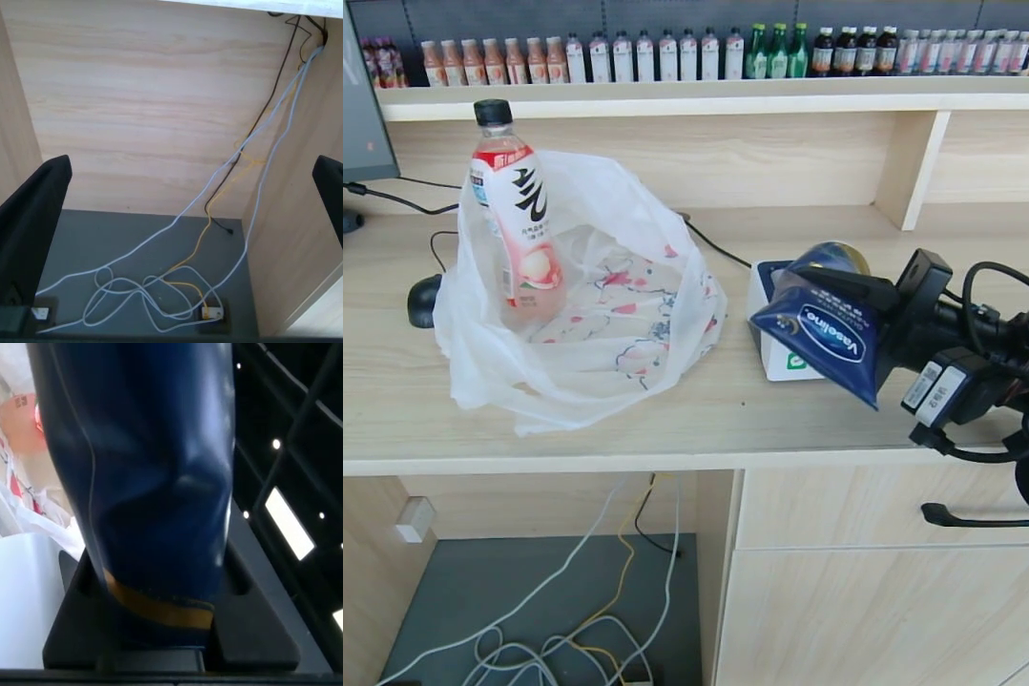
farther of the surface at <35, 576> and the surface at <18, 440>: surface at <18, 440>
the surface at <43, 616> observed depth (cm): 11.0
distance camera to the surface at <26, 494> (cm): 34.8
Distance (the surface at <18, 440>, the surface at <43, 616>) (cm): 29.9
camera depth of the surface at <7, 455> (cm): 31.2
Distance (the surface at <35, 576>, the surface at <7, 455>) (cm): 24.4
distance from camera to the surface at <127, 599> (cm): 6.6
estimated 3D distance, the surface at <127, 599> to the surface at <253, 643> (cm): 2.9
